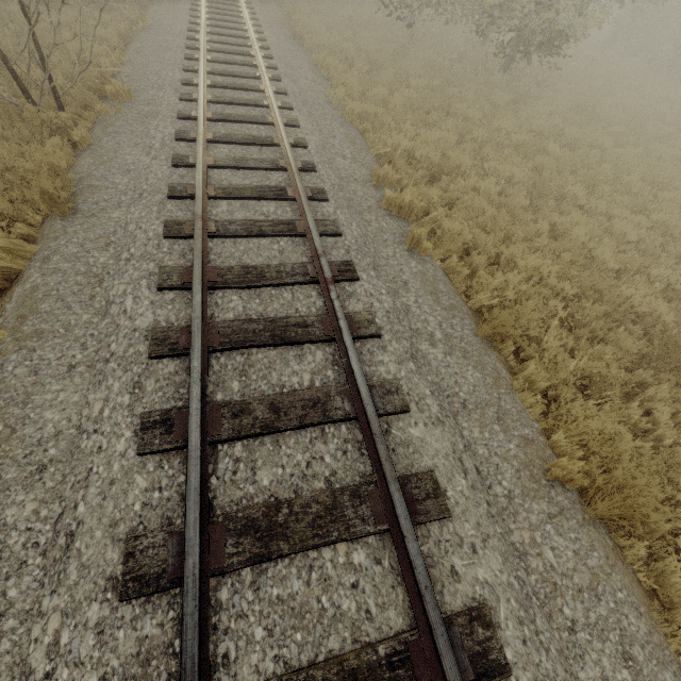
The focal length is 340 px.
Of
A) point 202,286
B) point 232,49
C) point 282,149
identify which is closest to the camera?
point 202,286

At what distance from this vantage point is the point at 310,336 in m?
3.85

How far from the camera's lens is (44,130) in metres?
6.32

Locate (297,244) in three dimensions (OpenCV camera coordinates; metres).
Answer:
(-0.63, -1.40, 4.96)

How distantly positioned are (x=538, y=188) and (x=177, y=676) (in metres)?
9.81

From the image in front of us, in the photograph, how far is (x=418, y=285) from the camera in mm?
5020

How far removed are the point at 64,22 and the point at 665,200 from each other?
58.3ft

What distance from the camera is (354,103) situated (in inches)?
333

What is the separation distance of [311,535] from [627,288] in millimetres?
6684

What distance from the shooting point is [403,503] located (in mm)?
2713

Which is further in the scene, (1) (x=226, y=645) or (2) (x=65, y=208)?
(2) (x=65, y=208)

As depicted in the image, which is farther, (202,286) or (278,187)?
(278,187)

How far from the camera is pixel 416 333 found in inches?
173

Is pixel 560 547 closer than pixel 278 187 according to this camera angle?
Yes

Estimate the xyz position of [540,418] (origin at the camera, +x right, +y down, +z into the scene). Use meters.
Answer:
(2.45, 0.96, 4.18)

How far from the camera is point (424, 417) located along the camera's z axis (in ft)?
11.5

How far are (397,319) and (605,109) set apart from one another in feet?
52.8

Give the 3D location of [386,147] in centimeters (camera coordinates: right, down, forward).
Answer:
(114, -475, 838)

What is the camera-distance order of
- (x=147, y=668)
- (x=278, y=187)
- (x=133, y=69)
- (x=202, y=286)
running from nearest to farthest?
(x=147, y=668), (x=202, y=286), (x=278, y=187), (x=133, y=69)

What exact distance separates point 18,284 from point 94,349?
5.39ft

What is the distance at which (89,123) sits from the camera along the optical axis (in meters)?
6.53

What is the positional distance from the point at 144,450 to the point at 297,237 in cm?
344

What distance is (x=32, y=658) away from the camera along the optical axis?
214 cm
